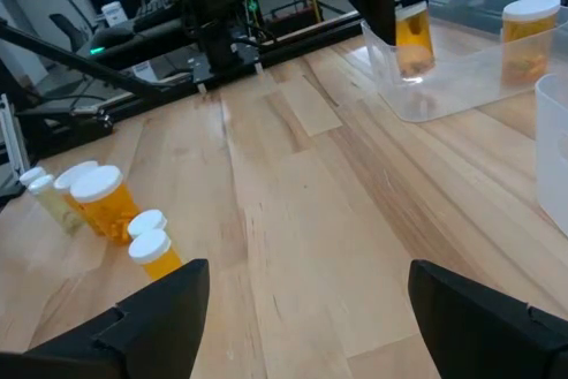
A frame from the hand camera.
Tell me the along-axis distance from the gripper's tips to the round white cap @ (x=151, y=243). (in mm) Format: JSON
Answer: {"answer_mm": 123}
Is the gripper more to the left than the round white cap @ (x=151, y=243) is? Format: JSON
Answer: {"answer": false}
